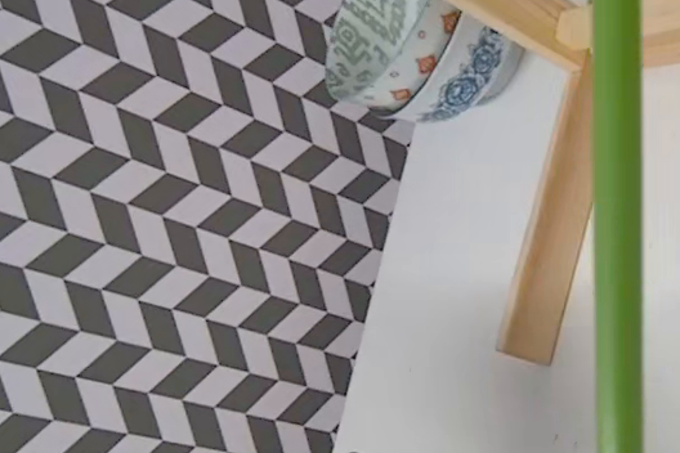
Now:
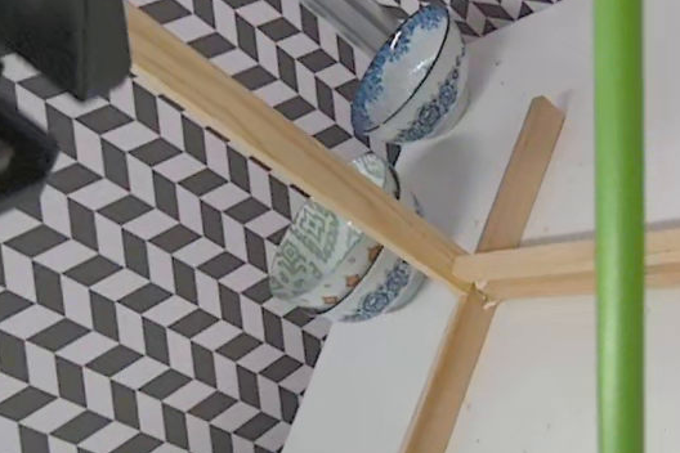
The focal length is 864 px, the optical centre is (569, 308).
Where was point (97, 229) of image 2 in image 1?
[113, 29]
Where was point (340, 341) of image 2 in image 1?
[425, 146]
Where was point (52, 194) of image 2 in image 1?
out of view
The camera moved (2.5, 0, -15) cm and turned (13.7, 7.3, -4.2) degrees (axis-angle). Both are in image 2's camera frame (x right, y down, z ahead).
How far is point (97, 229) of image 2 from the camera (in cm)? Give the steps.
Match in image 1: (113, 29)
Lens distortion: small, but non-square pixels can throw off triangulation
Estimated depth ≈ 65.2 cm
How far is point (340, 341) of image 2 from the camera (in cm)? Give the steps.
Match in image 1: (425, 146)
Lens distortion: small, but non-square pixels can throw off triangulation
Estimated depth ≈ 67.9 cm
